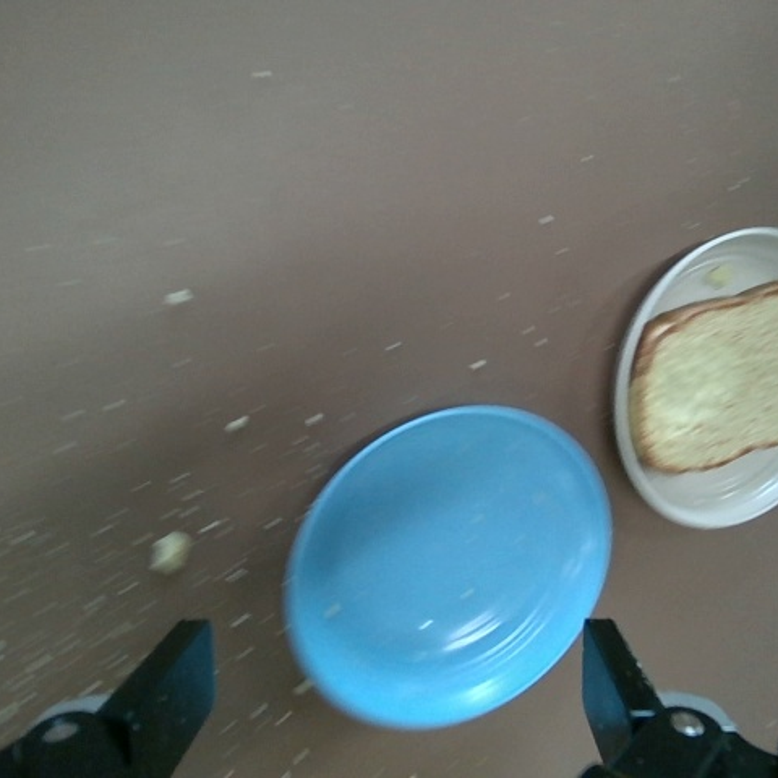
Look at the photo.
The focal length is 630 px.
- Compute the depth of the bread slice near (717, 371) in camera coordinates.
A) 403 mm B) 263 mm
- A)
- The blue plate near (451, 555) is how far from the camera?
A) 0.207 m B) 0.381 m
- B)
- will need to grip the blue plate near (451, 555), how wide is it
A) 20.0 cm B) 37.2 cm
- A)
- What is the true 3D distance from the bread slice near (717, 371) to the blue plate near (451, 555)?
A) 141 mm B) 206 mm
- B)
